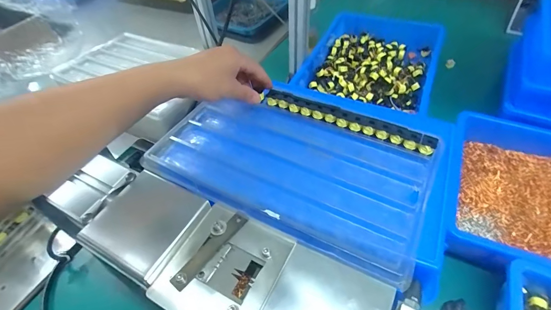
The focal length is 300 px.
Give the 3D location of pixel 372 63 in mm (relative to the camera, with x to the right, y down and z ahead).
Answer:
(217, -204, 670)

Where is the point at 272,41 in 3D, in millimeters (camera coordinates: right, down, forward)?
(-8, -316, 837)

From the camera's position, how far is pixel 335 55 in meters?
0.691

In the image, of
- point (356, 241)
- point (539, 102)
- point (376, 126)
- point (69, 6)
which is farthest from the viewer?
point (69, 6)

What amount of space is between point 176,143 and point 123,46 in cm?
47.1

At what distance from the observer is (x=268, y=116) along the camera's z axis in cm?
42.8

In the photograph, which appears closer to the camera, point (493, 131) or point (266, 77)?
point (266, 77)

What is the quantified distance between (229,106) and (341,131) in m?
0.170

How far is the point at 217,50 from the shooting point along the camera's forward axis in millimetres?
365

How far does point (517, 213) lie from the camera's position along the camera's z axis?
0.404 m

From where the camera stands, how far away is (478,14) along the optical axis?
91.0cm

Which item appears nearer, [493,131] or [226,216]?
[226,216]

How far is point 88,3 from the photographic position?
1.018 m

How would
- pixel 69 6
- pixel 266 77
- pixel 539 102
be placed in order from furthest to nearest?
pixel 69 6
pixel 539 102
pixel 266 77

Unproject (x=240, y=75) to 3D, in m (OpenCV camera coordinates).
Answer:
(-0.048, -0.109, 0.412)

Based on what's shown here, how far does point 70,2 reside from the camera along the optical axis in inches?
36.72

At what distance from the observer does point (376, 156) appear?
0.375 m

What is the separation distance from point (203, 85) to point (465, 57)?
91.3 centimetres

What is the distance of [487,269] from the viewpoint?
1.250ft

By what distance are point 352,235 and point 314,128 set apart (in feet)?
0.512

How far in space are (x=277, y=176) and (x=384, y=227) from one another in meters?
0.130

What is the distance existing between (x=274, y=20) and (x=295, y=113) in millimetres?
524

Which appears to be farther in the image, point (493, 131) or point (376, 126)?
point (493, 131)
